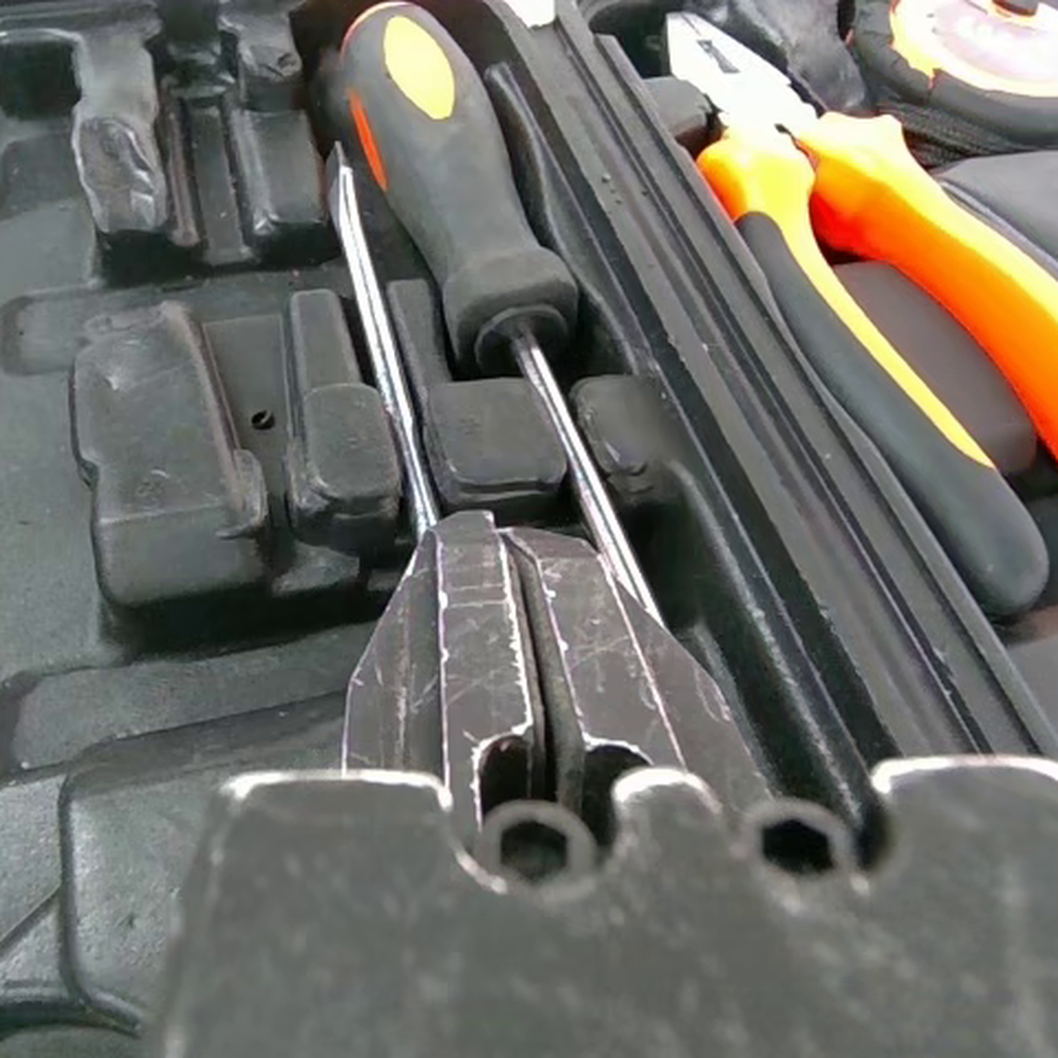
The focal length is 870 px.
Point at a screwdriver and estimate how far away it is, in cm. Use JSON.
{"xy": [426, 120], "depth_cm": 15.2}
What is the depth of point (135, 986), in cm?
8.4
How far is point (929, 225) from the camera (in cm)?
15.0
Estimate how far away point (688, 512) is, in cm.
11.8
